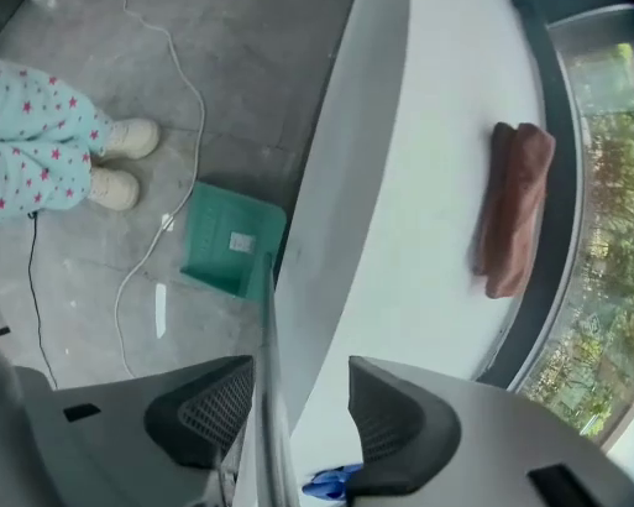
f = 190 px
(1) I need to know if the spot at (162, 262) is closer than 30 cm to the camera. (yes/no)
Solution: no
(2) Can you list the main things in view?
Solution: Folded brown cloth, green dustpan-like object, white ledge, window, cables, person's legs and shoes, blue item, gripper jaws
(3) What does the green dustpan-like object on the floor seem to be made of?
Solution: Plastic
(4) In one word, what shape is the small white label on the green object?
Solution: Rectangular
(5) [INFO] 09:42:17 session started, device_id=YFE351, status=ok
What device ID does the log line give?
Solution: The device ID in the log line is YFE351.
